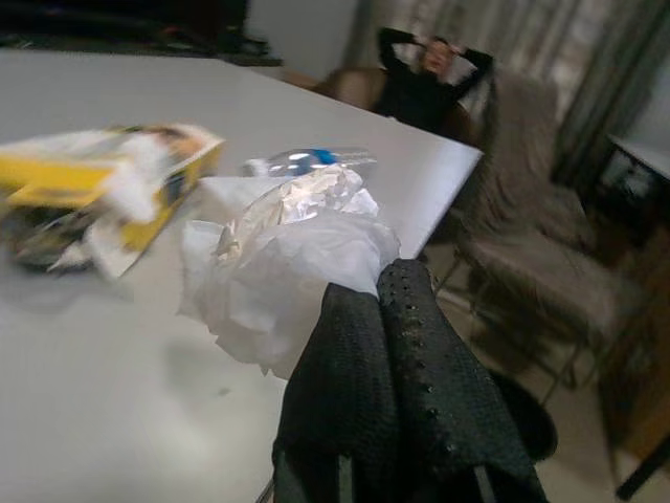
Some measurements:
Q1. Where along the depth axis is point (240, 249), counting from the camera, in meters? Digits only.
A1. 0.110

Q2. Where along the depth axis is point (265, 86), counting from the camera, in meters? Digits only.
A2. 0.843

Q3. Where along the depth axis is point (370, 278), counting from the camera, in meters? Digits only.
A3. 0.088

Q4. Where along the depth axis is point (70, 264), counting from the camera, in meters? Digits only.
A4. 0.258

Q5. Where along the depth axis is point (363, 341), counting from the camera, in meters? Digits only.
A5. 0.067

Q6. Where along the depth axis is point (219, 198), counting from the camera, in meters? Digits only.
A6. 0.325

